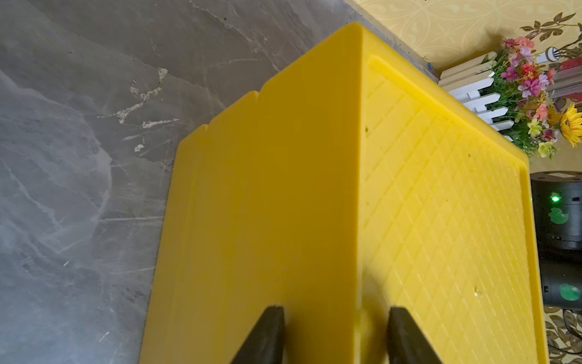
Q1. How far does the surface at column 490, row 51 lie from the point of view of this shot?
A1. ~20.6 in

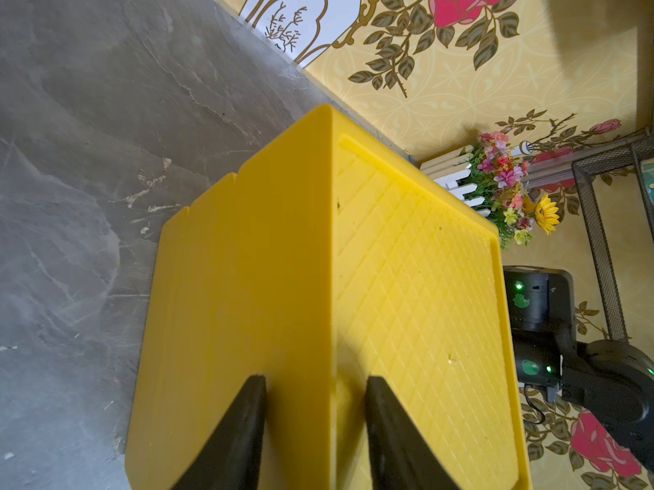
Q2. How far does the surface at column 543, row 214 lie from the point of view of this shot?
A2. ~21.1 in

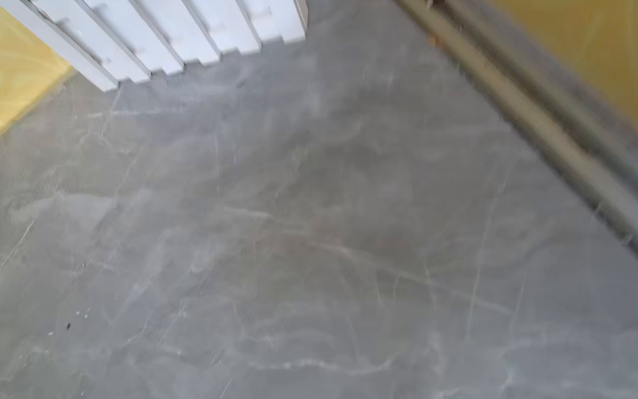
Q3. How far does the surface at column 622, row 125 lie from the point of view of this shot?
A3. ~10.3 in

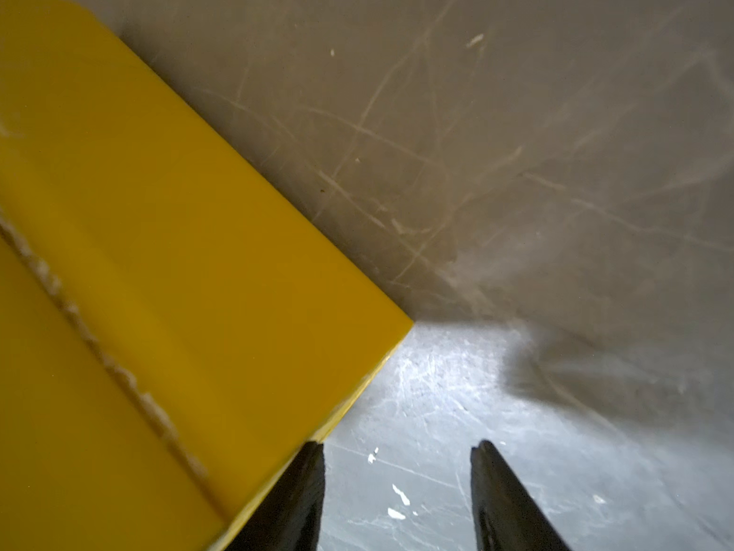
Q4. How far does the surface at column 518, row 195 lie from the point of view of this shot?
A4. ~3.5 in

